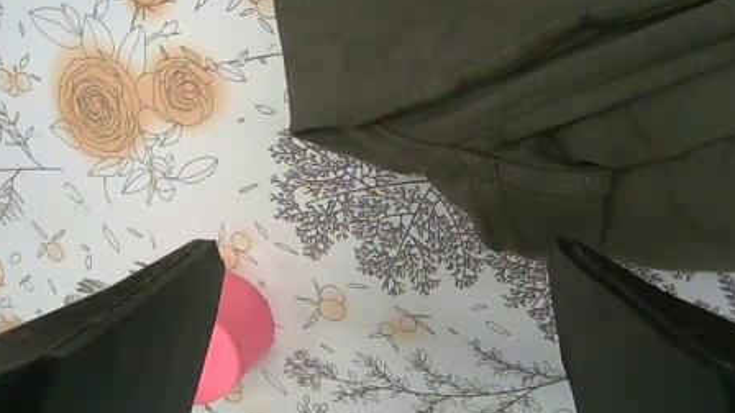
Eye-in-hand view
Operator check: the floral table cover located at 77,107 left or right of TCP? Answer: Compared with the jaws, the floral table cover located at 77,107 is off to the left.
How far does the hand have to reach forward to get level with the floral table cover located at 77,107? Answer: Measured along the approach axis, the fingertips are short of the floral table cover located at 77,107 by 103mm.
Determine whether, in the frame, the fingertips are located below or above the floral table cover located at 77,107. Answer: In the frame, the fingertips are below the floral table cover located at 77,107.
